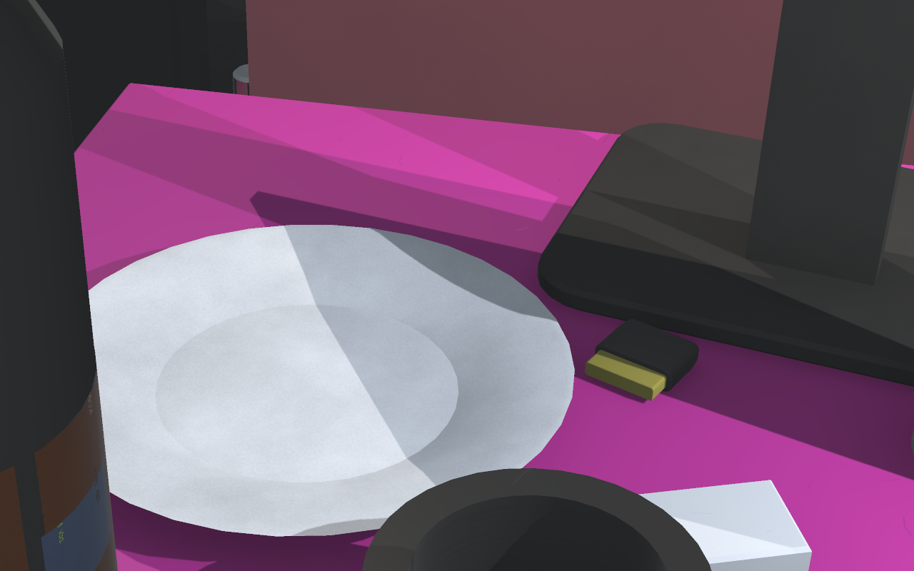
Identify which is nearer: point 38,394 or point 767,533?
point 38,394

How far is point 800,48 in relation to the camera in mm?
650

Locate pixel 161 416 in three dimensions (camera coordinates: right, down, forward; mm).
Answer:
(-109, 48, 608)

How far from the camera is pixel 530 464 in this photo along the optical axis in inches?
23.54

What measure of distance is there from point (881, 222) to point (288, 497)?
0.904 feet

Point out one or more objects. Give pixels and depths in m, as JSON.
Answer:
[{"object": "plug", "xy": [642, 359], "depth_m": 0.639}, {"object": "plate", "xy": [318, 377], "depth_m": 0.633}]

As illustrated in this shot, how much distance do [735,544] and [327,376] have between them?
0.18m

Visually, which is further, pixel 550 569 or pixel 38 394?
pixel 550 569

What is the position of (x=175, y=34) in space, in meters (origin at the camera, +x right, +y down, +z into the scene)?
(-0.280, -0.250, 1.639)

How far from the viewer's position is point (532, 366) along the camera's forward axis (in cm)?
62.7

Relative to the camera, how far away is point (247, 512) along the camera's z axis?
1.802 ft

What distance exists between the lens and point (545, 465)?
23.54 inches

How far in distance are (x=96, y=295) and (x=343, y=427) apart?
0.400 ft

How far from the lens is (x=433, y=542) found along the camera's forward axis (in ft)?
1.63

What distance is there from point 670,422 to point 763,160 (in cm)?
12.7

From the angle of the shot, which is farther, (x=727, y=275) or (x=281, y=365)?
(x=727, y=275)

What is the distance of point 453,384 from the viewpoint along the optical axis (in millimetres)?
631

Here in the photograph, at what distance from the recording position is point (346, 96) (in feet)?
3.68
